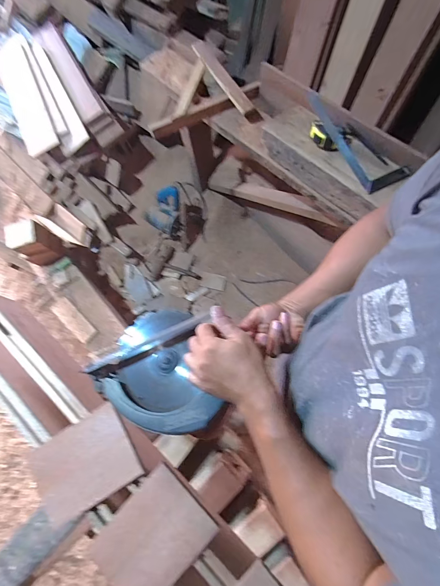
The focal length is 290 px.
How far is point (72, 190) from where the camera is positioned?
4.673ft

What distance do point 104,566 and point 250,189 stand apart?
119.8cm

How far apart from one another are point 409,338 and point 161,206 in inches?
54.31

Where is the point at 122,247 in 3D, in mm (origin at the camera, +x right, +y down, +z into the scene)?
(-479, -224, 1444)

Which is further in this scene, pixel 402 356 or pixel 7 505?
pixel 7 505

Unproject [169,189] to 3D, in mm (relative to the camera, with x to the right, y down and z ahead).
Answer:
(-234, -474, 1351)

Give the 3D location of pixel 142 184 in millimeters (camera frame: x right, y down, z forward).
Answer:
(-417, -579, 1576)

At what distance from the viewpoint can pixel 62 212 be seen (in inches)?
53.24

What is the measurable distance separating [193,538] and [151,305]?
110.7 centimetres

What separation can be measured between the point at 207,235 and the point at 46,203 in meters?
0.795

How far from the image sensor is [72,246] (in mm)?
1347

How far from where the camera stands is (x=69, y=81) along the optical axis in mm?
1328

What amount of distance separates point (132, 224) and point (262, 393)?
1406 millimetres

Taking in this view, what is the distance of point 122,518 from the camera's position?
0.493 m

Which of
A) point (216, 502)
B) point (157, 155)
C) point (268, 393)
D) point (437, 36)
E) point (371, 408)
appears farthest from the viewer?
point (157, 155)

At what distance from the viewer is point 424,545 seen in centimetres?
18.4

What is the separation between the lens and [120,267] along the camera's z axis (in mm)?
1506

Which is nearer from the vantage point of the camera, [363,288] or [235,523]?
[363,288]

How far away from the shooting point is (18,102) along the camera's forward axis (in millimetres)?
1327

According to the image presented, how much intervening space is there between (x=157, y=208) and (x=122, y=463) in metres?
1.204

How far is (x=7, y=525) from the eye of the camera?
51.23 inches

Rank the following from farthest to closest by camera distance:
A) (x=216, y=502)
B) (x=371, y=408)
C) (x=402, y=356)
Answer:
(x=216, y=502) > (x=371, y=408) > (x=402, y=356)

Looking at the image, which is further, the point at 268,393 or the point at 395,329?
the point at 268,393
